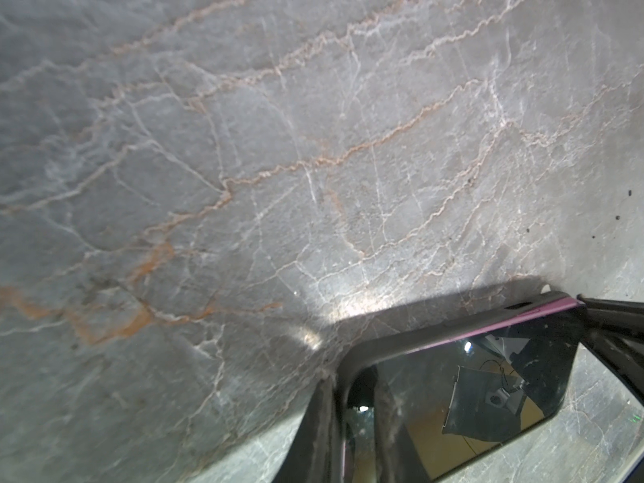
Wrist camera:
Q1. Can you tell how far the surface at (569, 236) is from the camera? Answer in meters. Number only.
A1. 0.143

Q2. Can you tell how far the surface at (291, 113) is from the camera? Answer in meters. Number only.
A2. 0.084

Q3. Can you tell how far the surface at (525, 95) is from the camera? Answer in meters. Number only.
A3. 0.114

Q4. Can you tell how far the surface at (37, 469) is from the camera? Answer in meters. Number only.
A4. 0.080

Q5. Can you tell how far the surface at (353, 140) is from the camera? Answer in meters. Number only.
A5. 0.092

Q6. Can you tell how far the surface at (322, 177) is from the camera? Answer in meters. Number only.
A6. 0.090

